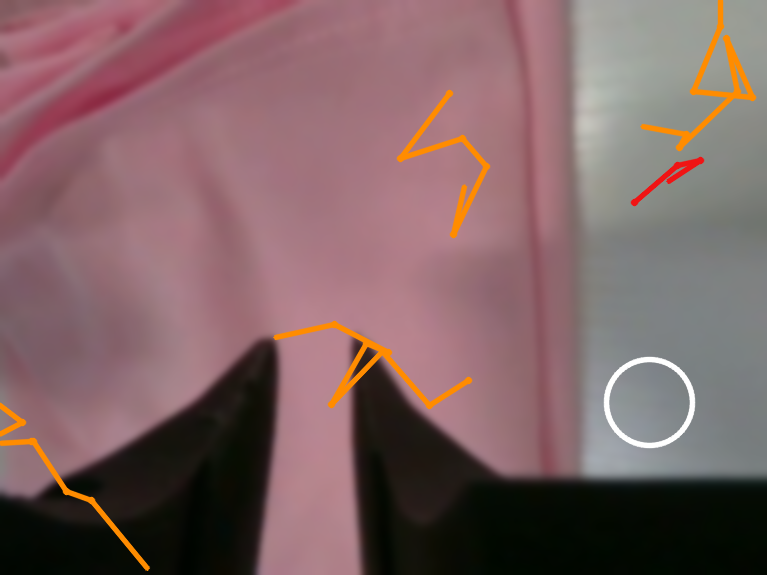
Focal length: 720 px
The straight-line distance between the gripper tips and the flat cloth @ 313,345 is 0.080 m.
